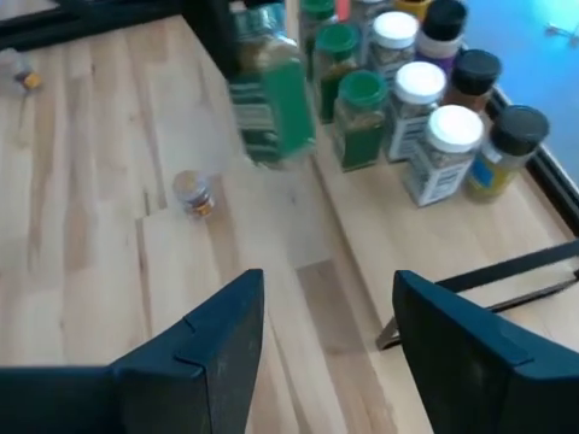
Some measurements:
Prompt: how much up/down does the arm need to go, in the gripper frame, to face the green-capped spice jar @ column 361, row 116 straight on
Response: 0.6 inches up

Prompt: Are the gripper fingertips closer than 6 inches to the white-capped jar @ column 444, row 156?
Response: No

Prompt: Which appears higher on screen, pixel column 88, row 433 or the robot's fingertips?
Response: The robot's fingertips

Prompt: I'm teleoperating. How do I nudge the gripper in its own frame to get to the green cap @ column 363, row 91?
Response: 2.1 inches to the right, 1.5 inches up and 11.5 inches forward

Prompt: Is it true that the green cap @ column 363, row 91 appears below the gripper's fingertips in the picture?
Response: No

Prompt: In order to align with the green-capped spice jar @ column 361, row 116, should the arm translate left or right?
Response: Right

